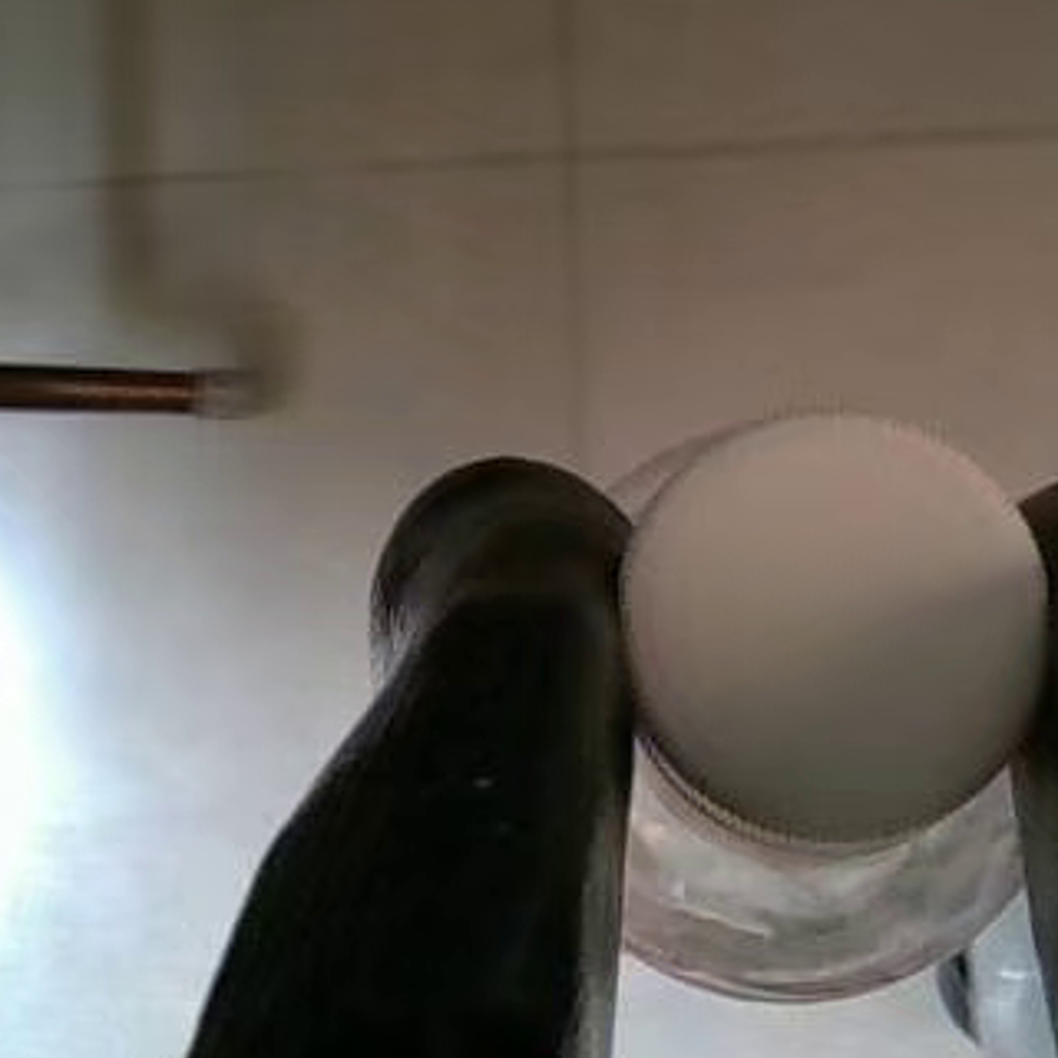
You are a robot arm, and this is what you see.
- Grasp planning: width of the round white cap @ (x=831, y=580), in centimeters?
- 2.6 centimeters.
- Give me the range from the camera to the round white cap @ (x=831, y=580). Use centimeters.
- 8.5 centimeters.
